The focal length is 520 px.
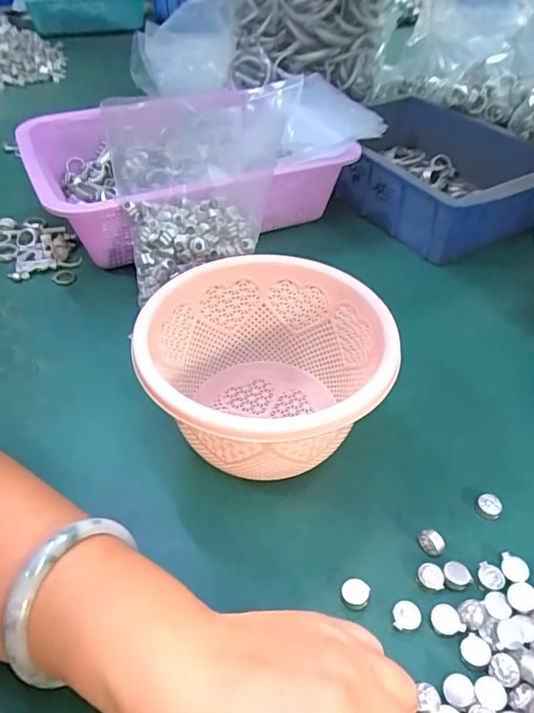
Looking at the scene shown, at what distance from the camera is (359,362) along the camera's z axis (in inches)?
13.31

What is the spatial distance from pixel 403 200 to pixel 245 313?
0.235m

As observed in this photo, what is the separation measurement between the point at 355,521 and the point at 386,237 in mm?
333

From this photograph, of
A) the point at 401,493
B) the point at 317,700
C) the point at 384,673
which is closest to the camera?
the point at 317,700

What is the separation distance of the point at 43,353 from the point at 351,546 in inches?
10.54

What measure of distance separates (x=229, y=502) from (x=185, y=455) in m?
0.045

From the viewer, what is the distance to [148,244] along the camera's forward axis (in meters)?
0.399

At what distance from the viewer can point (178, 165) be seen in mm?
559

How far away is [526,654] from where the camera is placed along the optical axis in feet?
0.794

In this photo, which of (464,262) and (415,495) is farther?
(464,262)

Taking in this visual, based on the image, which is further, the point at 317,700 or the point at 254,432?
the point at 254,432

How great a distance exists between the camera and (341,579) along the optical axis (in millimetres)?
278

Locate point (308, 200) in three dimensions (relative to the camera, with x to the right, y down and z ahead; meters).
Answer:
(0.042, -0.156, 0.518)

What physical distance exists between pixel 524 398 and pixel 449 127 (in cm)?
38.9

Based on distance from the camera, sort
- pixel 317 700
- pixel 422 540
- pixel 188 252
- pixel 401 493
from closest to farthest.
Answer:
pixel 317 700, pixel 422 540, pixel 401 493, pixel 188 252

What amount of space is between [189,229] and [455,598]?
11.96 inches

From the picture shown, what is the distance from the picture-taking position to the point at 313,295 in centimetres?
35.5

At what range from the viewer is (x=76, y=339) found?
40.8 centimetres

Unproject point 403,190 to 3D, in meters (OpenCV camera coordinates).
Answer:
(0.132, -0.160, 0.499)

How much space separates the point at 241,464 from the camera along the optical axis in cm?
29.3

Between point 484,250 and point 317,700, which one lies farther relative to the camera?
point 484,250

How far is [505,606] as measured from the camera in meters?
0.265

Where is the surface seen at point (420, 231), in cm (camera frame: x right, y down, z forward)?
(14.8, -12.0, 49.9)
